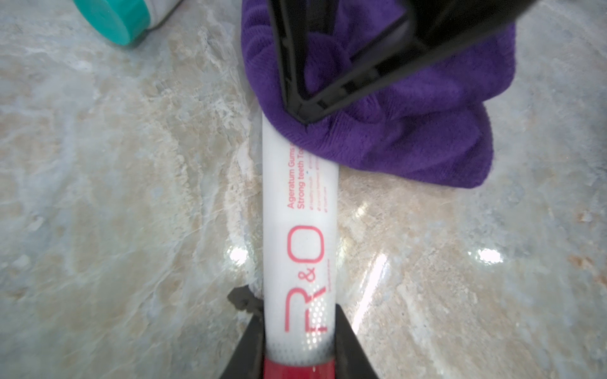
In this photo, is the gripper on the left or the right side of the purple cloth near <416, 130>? Left
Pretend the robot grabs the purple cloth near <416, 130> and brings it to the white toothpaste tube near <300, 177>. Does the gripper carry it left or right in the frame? Left
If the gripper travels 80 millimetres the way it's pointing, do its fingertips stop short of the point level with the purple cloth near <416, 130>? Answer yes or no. No
